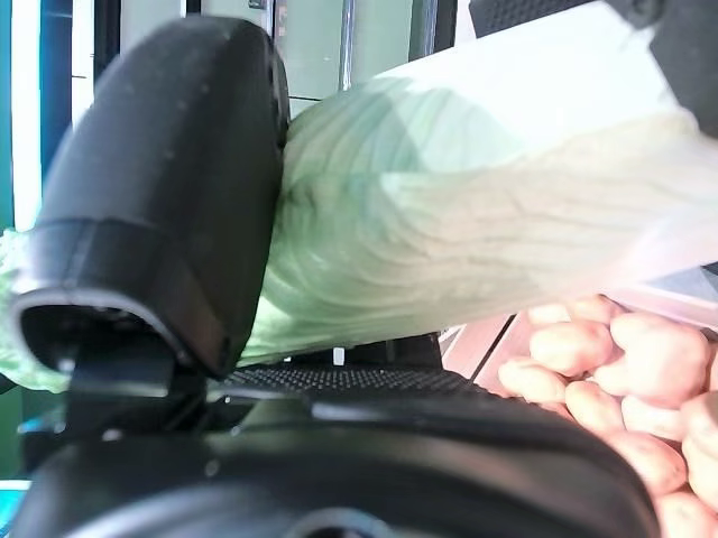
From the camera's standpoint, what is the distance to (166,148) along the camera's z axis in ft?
0.181

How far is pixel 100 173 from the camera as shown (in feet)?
0.173

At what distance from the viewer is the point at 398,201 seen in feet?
0.273

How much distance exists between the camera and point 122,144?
0.055 metres

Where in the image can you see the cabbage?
(471, 224)

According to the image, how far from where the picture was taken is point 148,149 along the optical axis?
0.179 ft

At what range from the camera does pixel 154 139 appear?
0.182 ft

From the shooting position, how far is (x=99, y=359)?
0.056 metres

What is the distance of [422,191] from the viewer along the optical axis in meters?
0.083
